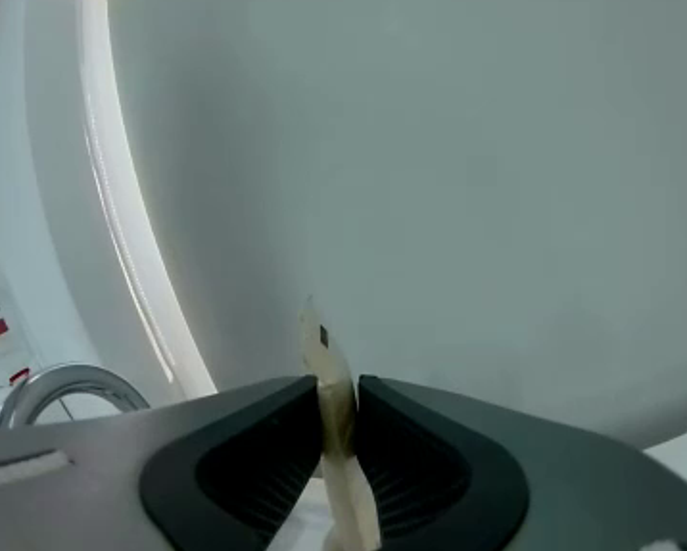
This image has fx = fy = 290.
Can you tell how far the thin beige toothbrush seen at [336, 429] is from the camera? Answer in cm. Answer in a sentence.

Measured from the camera, the thin beige toothbrush seen at [336, 429] is 10.5 cm away.

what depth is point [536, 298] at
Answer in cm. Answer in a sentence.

From where the picture was taken, point [536, 298] is about 26.9 cm away.

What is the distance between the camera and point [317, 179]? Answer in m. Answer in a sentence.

The estimated depth of point [317, 179] from the camera is 0.309 m.

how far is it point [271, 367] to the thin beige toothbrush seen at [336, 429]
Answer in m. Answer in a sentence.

The straight-line distance between point [271, 367] and the thin beige toothbrush seen at [336, 429] is 0.364 m.

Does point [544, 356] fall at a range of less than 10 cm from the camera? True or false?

false

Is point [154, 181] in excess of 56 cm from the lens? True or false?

false

